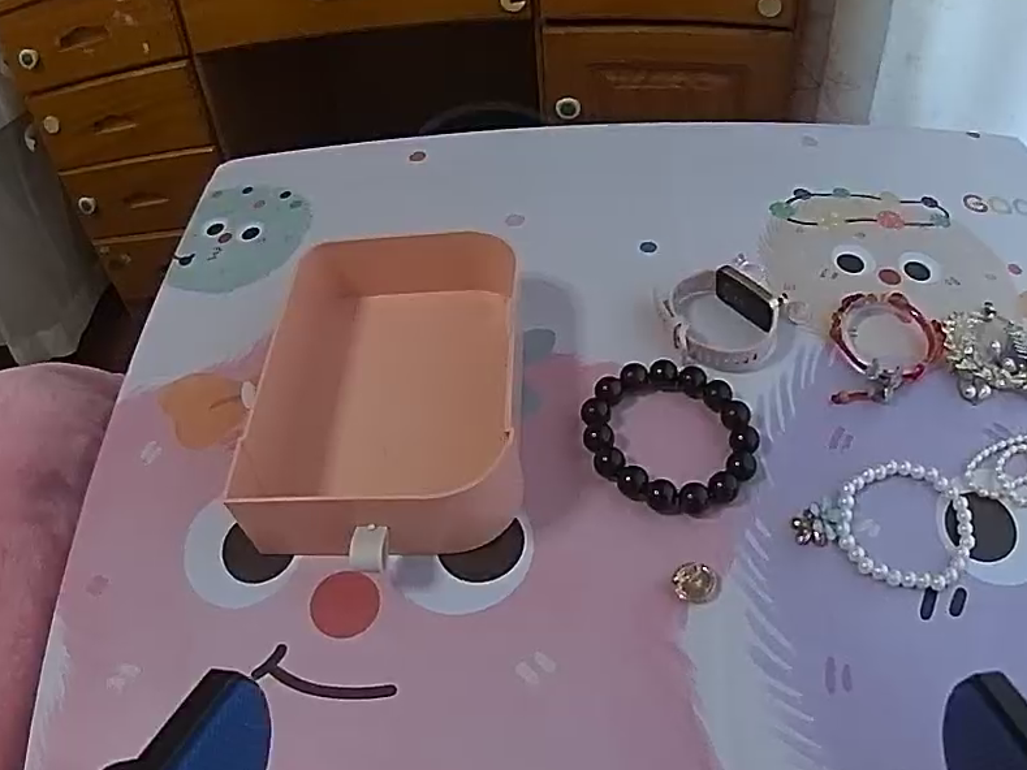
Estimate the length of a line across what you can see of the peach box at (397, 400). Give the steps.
True size: about 13.7 cm
Opposite edges: (254, 404), (516, 398)
Size in pixels = sqrt((516 - 254)^2 + (404 - 398)^2) = 262 px
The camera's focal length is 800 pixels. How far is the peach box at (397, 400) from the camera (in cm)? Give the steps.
Distance from the camera = focal length * true size / size in pixels = 800 * 13.7 / 262 = 41.8 cm
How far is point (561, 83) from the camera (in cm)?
101.0
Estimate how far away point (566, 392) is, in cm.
42.7
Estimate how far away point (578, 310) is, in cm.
46.4
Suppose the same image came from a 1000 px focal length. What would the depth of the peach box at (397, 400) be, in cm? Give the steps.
Distance from the camera = focal length * true size / size in pixels = 1000 * 13.7 / 262 = 52.3 cm
